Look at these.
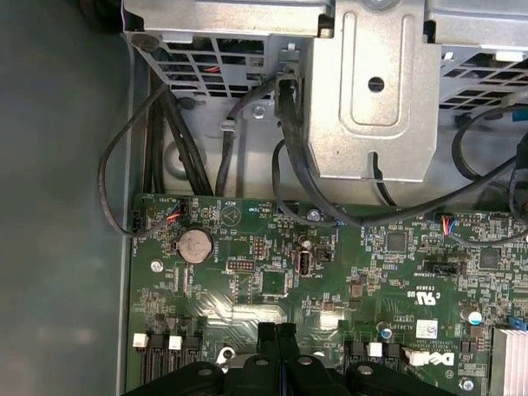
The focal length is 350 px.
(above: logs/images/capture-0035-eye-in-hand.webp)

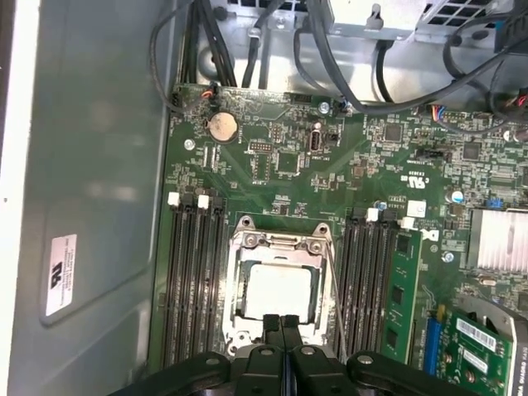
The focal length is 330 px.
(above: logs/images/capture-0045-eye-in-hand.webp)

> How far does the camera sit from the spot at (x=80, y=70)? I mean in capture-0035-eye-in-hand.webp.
approx. 0.145 metres
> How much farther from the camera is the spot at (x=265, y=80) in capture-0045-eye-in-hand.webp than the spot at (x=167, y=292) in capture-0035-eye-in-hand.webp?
0.043 metres
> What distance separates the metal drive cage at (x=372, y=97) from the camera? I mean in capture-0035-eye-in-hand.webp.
approx. 0.130 metres
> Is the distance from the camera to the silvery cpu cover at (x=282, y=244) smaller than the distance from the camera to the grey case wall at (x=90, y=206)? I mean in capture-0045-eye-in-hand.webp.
no
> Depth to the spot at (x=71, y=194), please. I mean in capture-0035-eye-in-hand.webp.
approx. 0.141 metres
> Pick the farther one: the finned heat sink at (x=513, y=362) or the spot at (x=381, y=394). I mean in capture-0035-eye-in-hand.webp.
the finned heat sink at (x=513, y=362)
